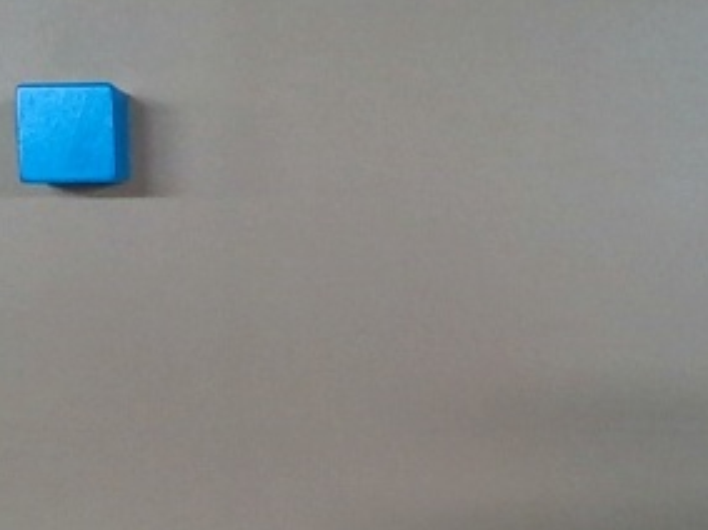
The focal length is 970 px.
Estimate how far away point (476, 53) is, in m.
0.52
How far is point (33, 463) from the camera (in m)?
0.56
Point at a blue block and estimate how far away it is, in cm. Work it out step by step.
Position in the image: (68, 123)
Opposite edges: (18, 133), (126, 133)
Apparent span = 126 − 18 = 108 px
Actual span ≈ 5.4 cm
Depth = focal length × actual span / apparent span = 970 × 5.4 / 108 = 48.5 cm
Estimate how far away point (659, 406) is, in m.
0.55
